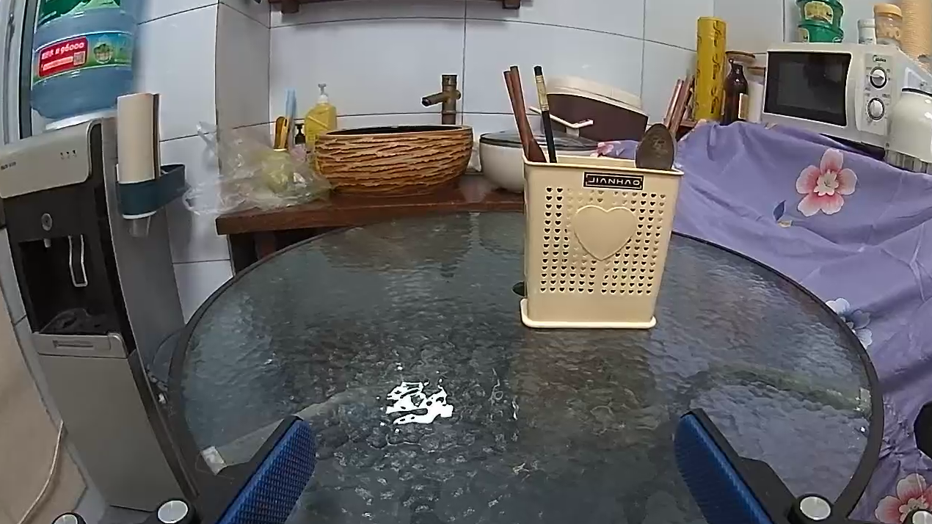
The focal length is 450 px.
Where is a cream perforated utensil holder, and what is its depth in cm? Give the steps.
Location: (600, 249)
Edge pixels: (525, 240), (669, 244)
Apparent size = √((669 - 525)² + (244 - 240)²) = 144 px
Actual size ≈ 13.4 cm
Distance = focal length · actual size / apparent size = 450 · 13.4 / 144 = 41.9 cm
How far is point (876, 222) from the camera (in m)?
0.615
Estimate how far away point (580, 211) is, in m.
0.382
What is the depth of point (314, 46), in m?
1.123
